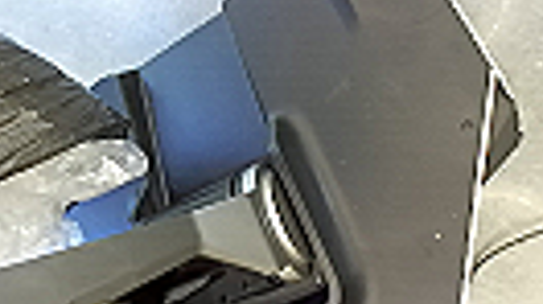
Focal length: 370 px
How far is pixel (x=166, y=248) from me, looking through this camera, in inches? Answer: 9.4 inches
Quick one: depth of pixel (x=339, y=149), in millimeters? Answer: 391 millimeters
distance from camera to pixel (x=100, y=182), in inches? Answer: 13.6 inches
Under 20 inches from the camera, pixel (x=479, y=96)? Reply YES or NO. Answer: YES
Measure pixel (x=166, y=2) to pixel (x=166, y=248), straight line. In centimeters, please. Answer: 64.3 centimeters
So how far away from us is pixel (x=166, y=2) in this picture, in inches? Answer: 29.4 inches
